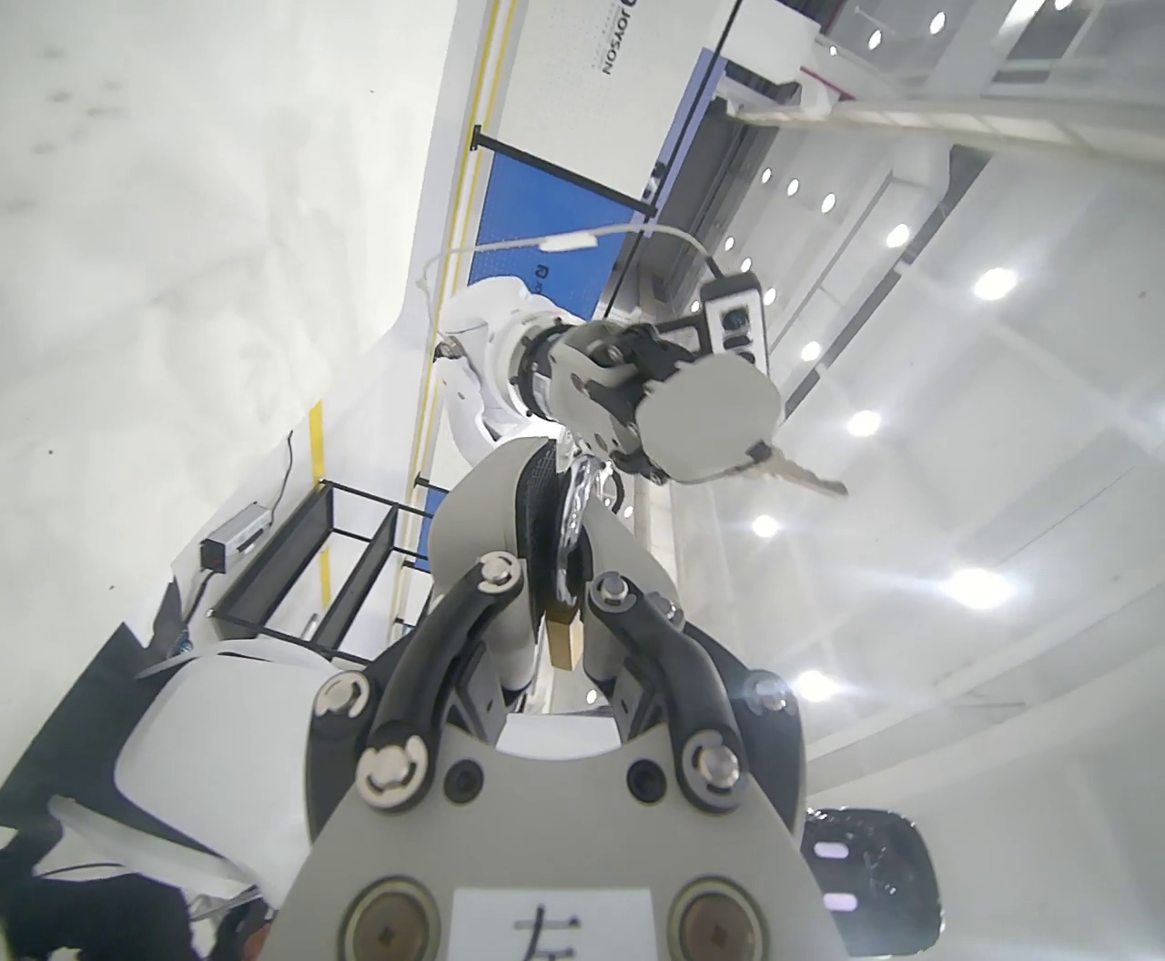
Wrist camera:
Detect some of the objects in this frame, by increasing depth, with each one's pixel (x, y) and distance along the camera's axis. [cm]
white chair: [217, 756]; 37.7 cm
black metal rack: [245, 610]; 178.8 cm
blue panel: [521, 200]; 269.5 cm

